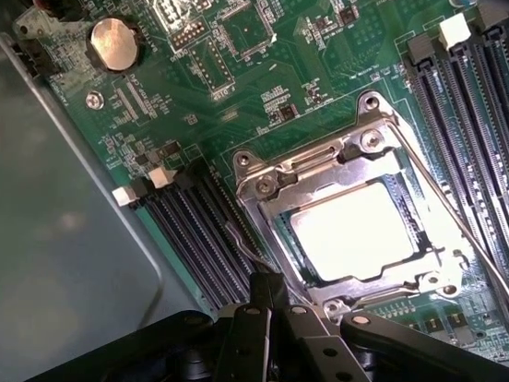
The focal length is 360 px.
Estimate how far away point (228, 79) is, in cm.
14.6
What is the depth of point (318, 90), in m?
0.14
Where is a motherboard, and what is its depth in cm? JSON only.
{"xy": [249, 65], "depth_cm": 14.2}
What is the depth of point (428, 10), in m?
0.12
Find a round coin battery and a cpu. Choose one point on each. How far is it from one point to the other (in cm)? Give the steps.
Round coin battery: at (116, 44), depth ≈ 14.3 cm
Cpu: at (355, 238), depth ≈ 15.4 cm
Difference in the image plane ≈ 12.6 cm
Depth difference = 15.4 - 14.3 = 1.1 cm
Straight-line distance = sqrt(difference in the image plane^2 + depth difference^2) = sqrt(12.6^2 + 1.1^2) = 12.6 cm
